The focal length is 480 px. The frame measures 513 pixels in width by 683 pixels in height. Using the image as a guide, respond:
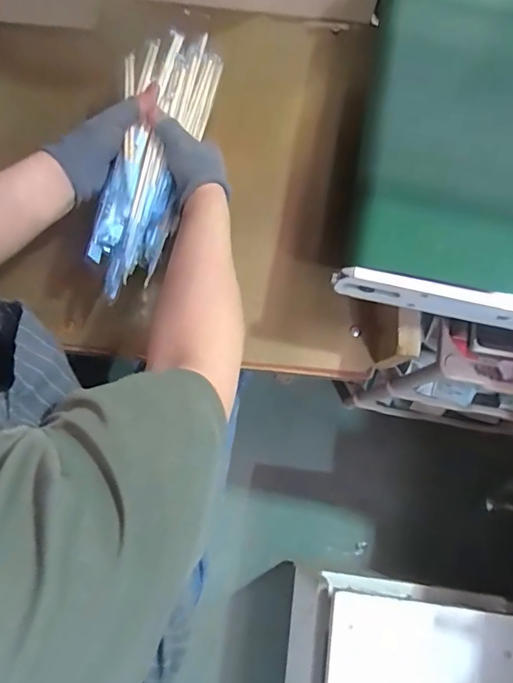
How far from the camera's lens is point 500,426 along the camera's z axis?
37.36 inches

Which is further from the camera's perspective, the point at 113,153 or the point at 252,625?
the point at 252,625

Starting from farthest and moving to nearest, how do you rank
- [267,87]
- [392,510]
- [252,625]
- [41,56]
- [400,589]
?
1. [392,510]
2. [252,625]
3. [400,589]
4. [267,87]
5. [41,56]

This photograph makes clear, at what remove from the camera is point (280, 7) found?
627 millimetres

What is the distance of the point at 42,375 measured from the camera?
10.51 inches

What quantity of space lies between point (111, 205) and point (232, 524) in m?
0.701

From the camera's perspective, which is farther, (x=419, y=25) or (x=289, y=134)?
(x=289, y=134)

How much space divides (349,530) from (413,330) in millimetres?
631

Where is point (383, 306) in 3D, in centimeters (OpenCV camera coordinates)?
(13.0, -3.6, 49.2)

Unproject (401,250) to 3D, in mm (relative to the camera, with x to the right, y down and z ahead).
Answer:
(148, -94, 488)

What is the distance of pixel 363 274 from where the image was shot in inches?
17.33

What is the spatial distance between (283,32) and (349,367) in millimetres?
477

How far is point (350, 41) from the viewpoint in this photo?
0.656 m

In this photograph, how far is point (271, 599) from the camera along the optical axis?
92.1 centimetres

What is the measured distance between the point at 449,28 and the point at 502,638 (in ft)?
2.719

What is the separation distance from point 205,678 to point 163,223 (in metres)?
0.831

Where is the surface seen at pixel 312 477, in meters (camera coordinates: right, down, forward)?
(0.115, 0.279, 0.996)

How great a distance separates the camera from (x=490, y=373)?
2.052ft

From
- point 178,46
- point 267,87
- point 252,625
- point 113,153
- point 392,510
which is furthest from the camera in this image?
point 392,510

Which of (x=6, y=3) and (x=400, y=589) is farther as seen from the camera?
(x=400, y=589)

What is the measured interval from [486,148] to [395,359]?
0.819ft

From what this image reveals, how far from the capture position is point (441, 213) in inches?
17.87

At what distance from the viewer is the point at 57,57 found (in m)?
0.585
